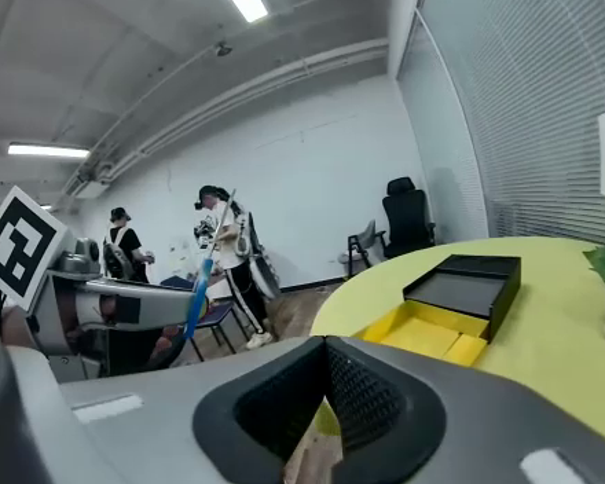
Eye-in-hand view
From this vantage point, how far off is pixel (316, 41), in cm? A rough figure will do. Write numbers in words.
two hundred three centimetres
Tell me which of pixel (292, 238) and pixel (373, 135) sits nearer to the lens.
pixel (373, 135)
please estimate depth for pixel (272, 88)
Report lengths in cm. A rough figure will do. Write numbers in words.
two hundred twenty-four centimetres
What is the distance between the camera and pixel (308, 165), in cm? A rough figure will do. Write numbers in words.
two hundred sixty-four centimetres
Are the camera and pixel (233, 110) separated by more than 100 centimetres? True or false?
true
